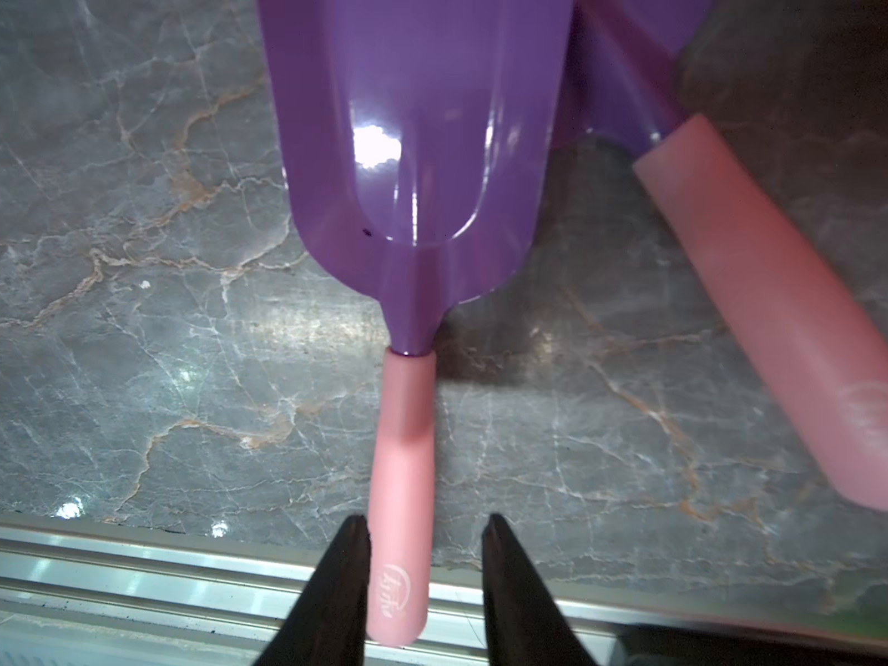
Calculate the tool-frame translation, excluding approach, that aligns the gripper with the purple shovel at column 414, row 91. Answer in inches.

left by 0.1 in, up by 3.7 in

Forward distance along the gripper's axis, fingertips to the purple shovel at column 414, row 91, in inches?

1.9 in

